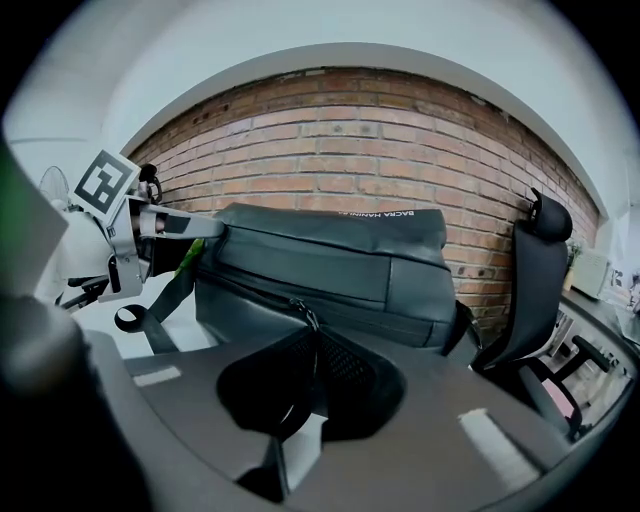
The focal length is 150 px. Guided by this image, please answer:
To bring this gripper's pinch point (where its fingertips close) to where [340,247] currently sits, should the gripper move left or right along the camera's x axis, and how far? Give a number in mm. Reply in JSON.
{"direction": "right", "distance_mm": 24}

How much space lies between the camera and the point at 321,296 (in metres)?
0.123

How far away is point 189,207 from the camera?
0.538 metres

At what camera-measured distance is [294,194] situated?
0.451 metres

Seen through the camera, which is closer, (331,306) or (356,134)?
(331,306)

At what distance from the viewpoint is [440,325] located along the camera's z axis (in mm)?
79

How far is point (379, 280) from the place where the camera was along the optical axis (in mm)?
101

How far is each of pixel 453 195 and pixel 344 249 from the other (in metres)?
0.496

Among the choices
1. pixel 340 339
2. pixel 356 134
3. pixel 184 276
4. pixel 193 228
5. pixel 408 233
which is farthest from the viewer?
pixel 356 134

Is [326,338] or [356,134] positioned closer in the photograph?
[326,338]

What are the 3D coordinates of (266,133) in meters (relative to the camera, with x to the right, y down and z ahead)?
(-0.177, -0.404, 0.410)

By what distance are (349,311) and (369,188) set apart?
0.397 meters

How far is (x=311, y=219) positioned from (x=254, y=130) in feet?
1.697

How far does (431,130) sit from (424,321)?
0.556 metres

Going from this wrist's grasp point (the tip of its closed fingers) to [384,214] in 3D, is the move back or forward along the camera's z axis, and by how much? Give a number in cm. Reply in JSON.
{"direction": "forward", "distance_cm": 4.3}

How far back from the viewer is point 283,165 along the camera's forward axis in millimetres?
432

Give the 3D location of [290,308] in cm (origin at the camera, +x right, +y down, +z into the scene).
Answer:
(-2.5, 4.7, 12.4)

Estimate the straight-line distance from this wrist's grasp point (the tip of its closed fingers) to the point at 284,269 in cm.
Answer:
5.3

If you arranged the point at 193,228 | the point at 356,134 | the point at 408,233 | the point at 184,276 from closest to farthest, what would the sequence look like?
the point at 408,233, the point at 193,228, the point at 184,276, the point at 356,134

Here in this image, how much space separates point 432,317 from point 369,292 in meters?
0.047

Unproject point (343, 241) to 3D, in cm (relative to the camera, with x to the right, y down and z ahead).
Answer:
(2.0, -1.1, 12.4)

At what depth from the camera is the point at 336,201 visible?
436mm

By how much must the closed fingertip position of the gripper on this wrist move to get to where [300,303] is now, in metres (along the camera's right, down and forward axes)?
(-0.009, -0.012, 0.015)

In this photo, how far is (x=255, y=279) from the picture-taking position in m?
0.141

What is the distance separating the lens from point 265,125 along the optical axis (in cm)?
40.2

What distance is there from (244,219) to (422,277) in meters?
0.201

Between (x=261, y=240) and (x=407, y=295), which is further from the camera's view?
(x=261, y=240)
